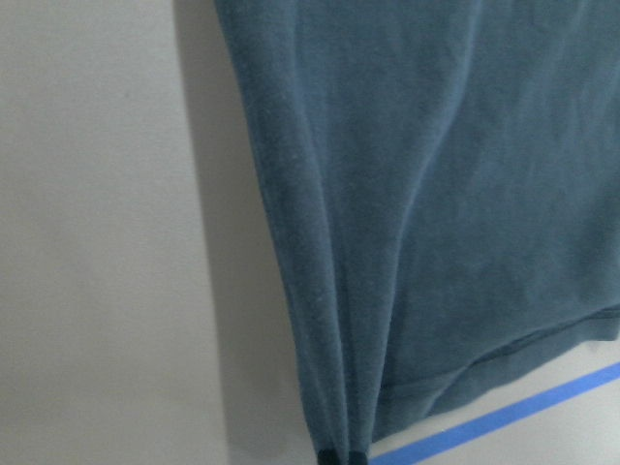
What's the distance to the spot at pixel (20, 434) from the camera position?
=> 13.9 cm
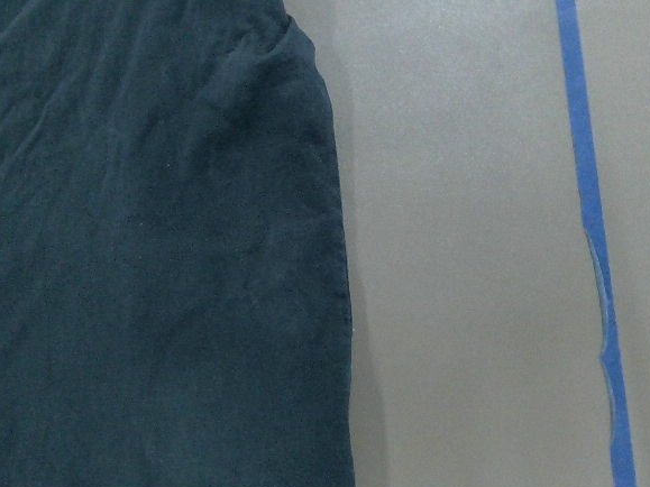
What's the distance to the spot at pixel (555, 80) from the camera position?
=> 26.5 cm
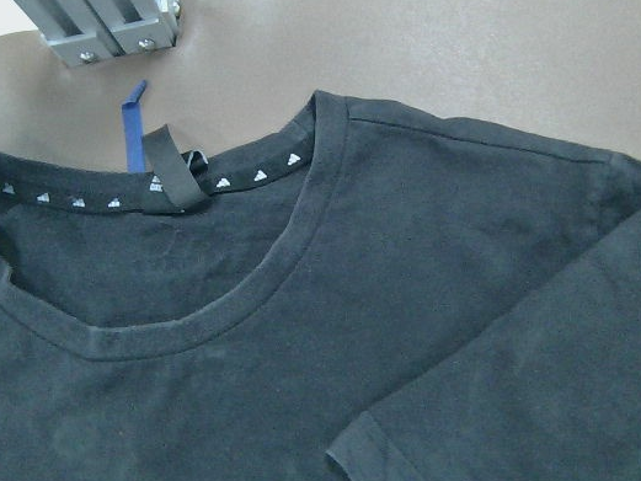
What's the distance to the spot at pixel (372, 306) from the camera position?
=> 26.5 cm
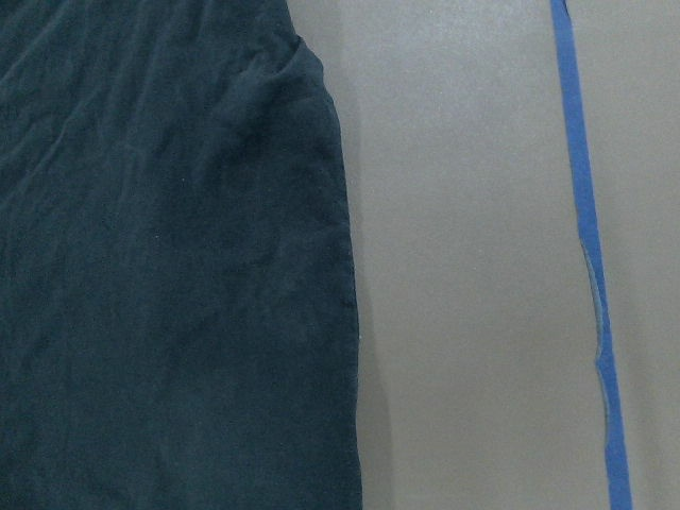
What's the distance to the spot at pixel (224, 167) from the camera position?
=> 27.8 cm
